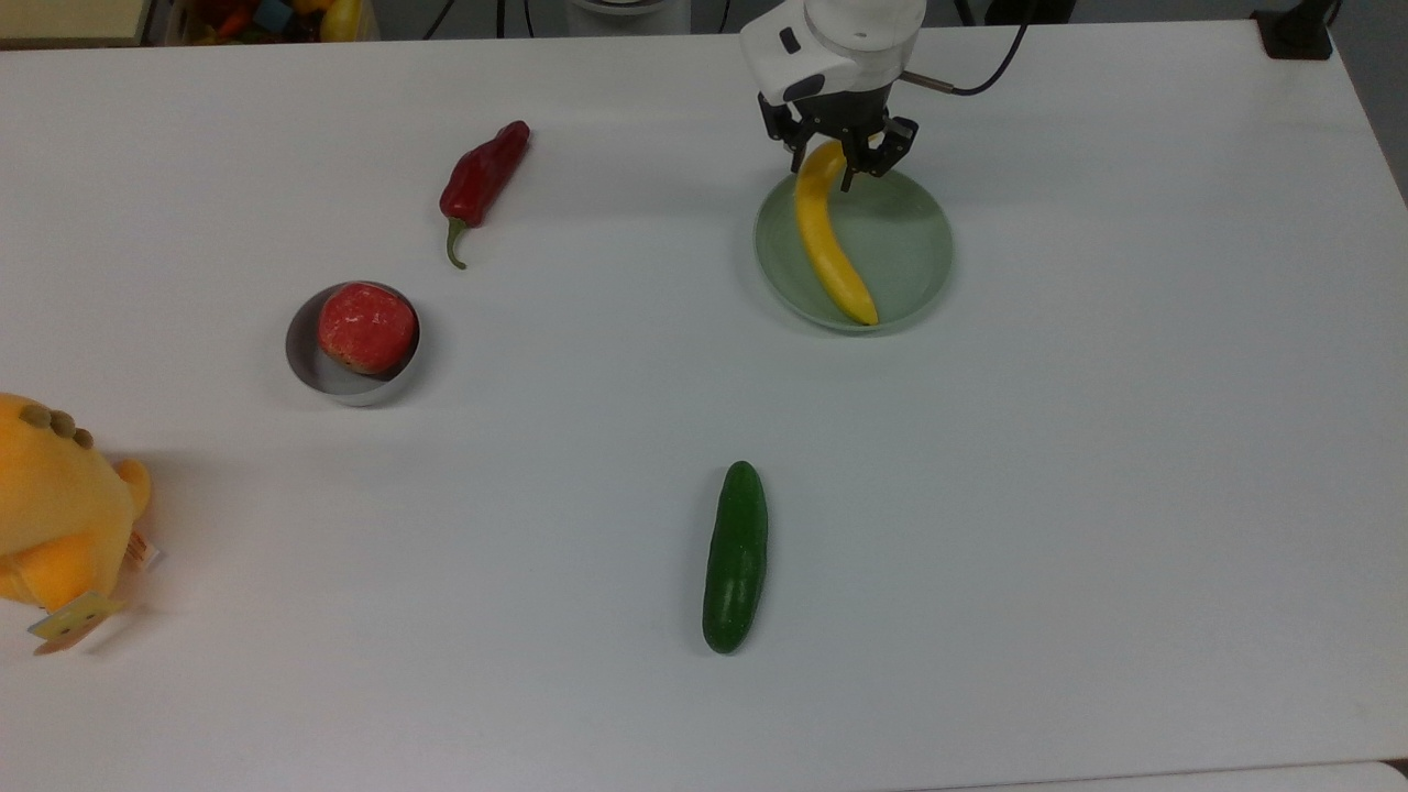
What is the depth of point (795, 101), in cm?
83.4
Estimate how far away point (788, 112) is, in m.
0.884
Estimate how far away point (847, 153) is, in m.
0.860
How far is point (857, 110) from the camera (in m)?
0.781
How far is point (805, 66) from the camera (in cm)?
71.5
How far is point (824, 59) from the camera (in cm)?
71.2
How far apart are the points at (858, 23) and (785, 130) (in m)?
0.203
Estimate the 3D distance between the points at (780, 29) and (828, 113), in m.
0.090
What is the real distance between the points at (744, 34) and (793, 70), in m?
0.053
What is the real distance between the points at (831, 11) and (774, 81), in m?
0.062
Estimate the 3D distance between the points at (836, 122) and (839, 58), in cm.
9.0
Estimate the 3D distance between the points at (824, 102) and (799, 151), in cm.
11.7
